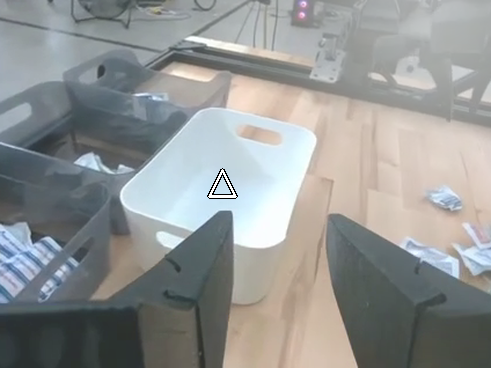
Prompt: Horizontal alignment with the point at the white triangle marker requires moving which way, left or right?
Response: Left.

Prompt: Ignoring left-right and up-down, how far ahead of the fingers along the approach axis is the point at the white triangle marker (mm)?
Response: 318 mm.

